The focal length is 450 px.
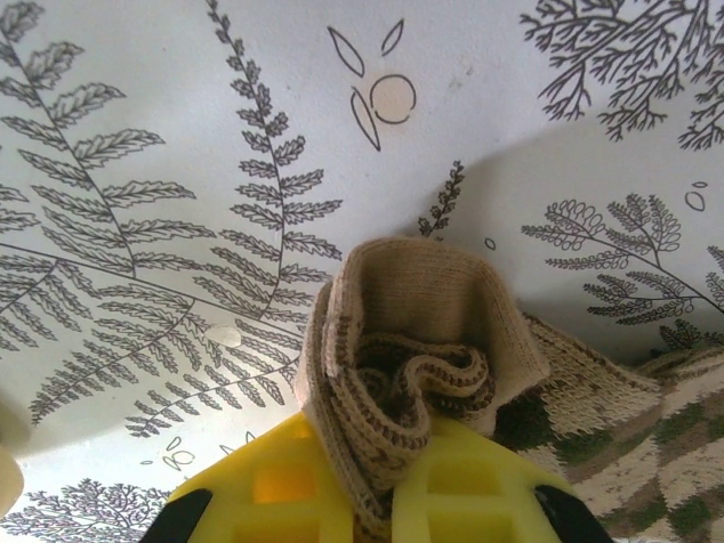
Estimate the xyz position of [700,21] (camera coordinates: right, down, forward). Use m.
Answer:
(0.050, -0.037, 0.065)

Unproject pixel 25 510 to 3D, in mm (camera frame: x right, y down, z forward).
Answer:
(-96, 69, 127)

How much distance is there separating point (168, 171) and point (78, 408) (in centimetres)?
6.8

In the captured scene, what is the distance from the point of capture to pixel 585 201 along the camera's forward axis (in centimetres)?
8.2

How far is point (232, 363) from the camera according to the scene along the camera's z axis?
3.88 inches

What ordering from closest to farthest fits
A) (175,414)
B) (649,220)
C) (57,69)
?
(57,69) → (649,220) → (175,414)

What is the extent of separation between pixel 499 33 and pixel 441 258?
0.125 feet

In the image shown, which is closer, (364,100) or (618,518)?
(364,100)

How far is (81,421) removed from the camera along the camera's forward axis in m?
0.106

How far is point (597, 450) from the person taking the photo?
0.322ft

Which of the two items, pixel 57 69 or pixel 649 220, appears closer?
pixel 57 69

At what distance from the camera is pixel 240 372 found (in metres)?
0.101

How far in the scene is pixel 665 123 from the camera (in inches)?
2.91

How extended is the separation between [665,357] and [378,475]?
0.084 meters

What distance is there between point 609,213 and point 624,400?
4.2 cm

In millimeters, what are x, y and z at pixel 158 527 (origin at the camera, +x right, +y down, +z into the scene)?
(-26, 32, 55)

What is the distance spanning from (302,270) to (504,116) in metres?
0.045

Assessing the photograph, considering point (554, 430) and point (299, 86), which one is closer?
point (299, 86)

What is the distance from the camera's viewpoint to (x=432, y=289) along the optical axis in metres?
0.086

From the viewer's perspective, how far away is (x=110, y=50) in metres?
0.061

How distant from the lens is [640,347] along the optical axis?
0.107 meters

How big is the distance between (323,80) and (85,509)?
0.457 ft

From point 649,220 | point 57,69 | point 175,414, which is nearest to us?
point 57,69
